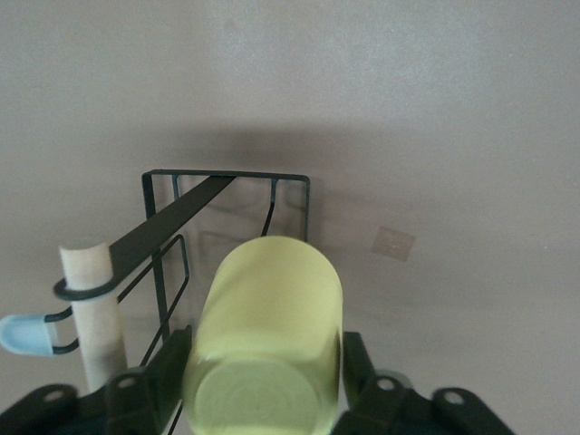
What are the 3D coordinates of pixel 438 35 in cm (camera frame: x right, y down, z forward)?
(9.7, -12.1, 23.0)

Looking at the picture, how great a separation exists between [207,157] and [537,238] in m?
0.263

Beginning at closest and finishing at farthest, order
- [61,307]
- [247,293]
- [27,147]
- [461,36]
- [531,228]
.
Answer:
[247,293]
[461,36]
[531,228]
[27,147]
[61,307]

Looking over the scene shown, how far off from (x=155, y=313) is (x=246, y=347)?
24.0 cm

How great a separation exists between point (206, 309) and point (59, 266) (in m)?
0.247

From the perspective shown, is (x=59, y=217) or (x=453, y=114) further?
(x=59, y=217)

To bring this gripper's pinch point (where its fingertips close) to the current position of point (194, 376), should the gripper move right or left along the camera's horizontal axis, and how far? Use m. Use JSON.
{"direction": "left", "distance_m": 0.024}

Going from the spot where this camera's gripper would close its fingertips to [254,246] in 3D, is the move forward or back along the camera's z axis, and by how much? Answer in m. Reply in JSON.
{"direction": "forward", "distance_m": 0.025}

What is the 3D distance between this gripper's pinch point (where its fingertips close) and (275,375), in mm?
42

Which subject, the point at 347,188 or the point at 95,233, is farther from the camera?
the point at 95,233

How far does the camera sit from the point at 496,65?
232 millimetres

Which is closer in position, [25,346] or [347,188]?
[25,346]

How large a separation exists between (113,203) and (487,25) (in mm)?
308

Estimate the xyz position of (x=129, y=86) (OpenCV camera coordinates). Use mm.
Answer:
(-124, -100, 264)

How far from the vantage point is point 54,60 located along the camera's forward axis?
264 mm

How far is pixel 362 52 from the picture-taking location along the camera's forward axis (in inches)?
9.38

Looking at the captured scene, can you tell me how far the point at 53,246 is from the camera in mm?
317

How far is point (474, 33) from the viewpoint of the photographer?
0.746ft

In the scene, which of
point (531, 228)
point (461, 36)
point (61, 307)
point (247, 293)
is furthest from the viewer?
point (61, 307)

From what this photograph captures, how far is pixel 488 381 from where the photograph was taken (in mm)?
312

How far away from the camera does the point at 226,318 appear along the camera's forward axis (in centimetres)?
13.5

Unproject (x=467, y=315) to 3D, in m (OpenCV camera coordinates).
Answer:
(0.147, 0.082, 0.293)

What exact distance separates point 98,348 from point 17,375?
1.195 ft

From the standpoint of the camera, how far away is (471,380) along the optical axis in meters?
0.313

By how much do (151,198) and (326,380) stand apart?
22.3 centimetres

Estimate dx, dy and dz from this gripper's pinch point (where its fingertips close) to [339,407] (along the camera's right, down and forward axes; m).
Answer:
(0.042, 0.064, 0.065)

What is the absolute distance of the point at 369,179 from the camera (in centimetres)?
26.6
